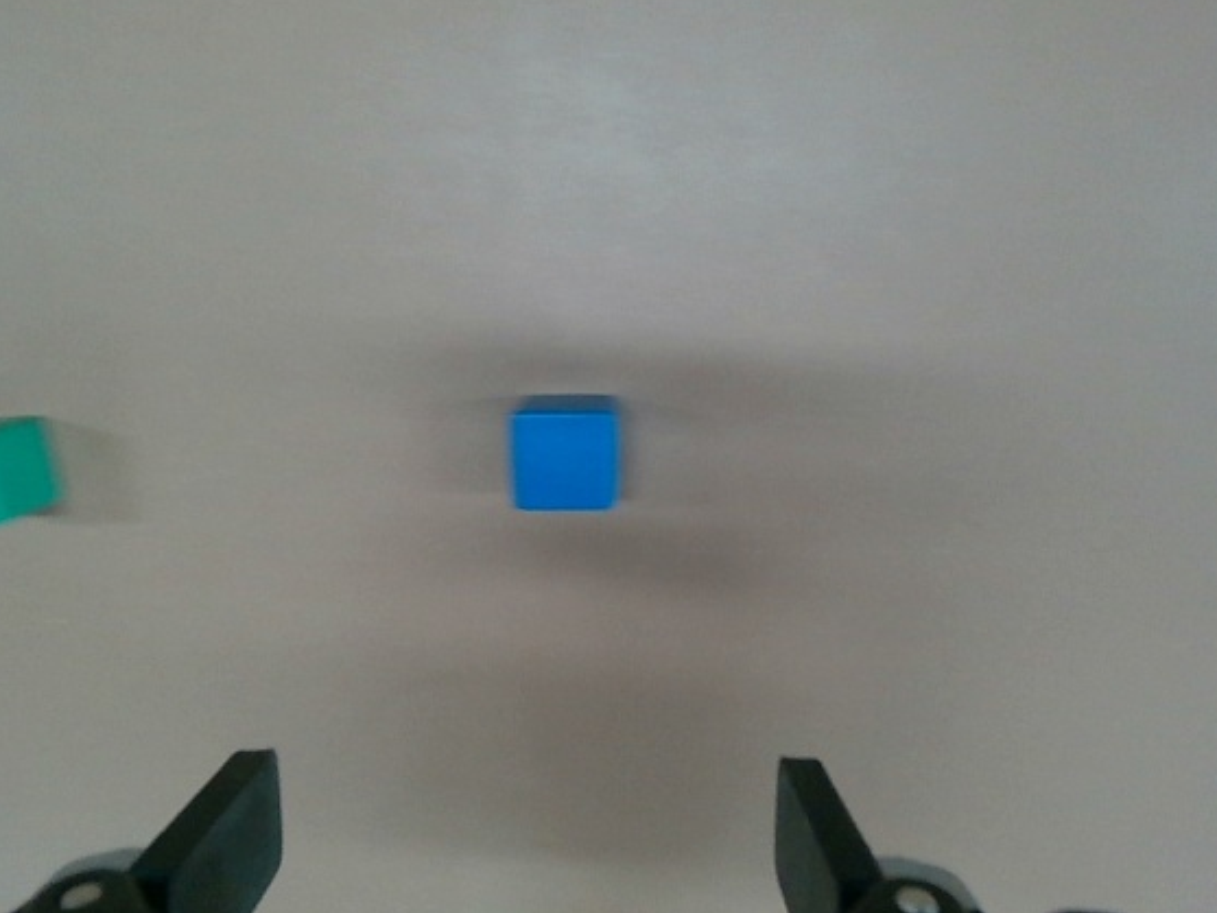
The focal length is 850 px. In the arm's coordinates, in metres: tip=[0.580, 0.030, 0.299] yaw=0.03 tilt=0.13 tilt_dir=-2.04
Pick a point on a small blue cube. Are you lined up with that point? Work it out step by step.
Small blue cube: pixel (564, 435)
Spot straight below the gripper: (596, 470)
Error right in the picture ≈ -0.015 m
Error up in the picture ≈ 0.017 m
Picture right, in the arm's axes = (cos(yaw), sin(yaw)) = (cos(0.03), sin(0.03)) = (1.000, 0.030)
Picture up, in the arm's axes = (-sin(yaw), cos(yaw)) = (-0.030, 1.000)
Move = error right · picture right + error up · picture up = -0.015 · (1.000, 0.030) + 0.017 · (-0.030, 1.000) = (-0.016, 0.017) m
Target = tip + move = (0.580, 0.030) + (-0.016, 0.017) = (0.564, 0.047) m
Length of the move = √((-0.016)² + 0.017²) = 0.023 m
Lined up (within 0.02 m)? 0.023 ≥ 0.02, so no
